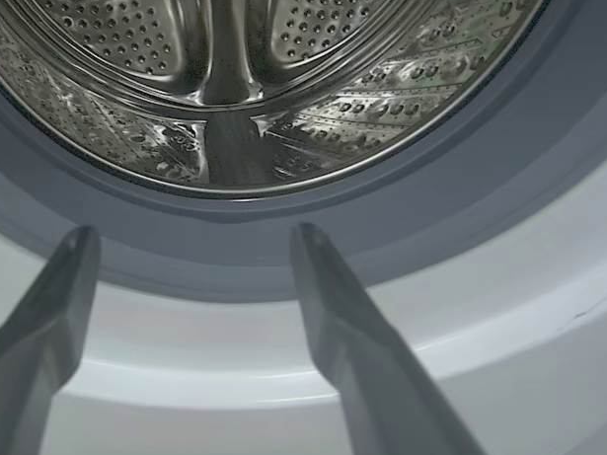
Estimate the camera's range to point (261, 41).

I'd estimate 0.579 m.

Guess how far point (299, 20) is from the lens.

Roughly 0.572 m from the viewpoint.

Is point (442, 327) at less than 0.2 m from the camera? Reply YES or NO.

NO

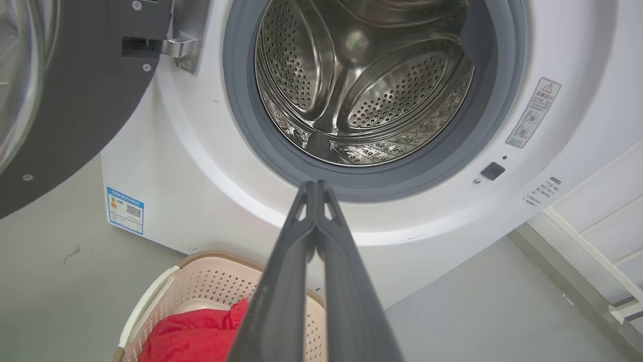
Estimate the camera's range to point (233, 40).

I'd estimate 0.274 m.

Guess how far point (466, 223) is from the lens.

Roughly 0.365 m from the viewpoint.

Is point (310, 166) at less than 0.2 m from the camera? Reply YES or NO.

NO

